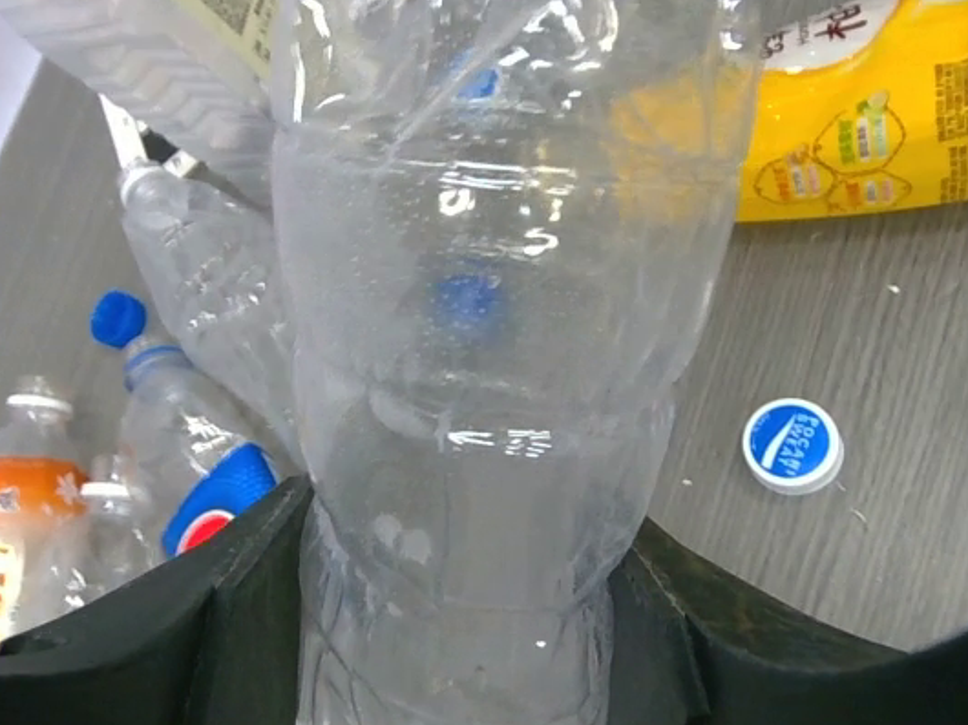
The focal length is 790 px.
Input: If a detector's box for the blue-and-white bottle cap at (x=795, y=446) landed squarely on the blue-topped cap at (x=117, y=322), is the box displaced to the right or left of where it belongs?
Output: Left.
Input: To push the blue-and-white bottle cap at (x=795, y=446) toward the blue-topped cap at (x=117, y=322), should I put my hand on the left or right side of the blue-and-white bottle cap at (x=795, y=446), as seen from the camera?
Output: Right.
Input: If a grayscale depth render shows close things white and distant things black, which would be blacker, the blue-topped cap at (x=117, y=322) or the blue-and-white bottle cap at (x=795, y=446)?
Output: The blue-topped cap.
